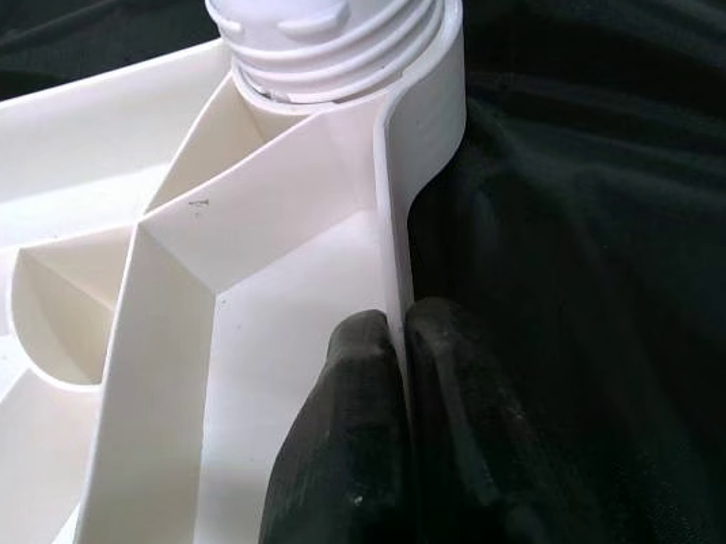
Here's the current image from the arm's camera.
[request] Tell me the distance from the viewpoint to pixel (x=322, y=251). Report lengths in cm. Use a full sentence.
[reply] The distance from the camera to pixel (x=322, y=251) is 12.0 cm.
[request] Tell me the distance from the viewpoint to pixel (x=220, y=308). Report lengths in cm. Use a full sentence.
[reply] The distance from the camera to pixel (x=220, y=308) is 12.2 cm.
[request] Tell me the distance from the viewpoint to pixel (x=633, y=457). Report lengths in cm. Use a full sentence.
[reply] The distance from the camera to pixel (x=633, y=457) is 8.7 cm.
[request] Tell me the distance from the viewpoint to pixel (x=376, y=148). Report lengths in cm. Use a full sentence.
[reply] The distance from the camera to pixel (x=376, y=148) is 9.2 cm.
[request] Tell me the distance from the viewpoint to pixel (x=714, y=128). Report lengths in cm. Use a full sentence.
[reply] The distance from the camera to pixel (x=714, y=128) is 11.4 cm.
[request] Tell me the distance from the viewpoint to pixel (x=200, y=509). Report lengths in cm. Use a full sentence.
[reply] The distance from the camera to pixel (x=200, y=509) is 9.4 cm.
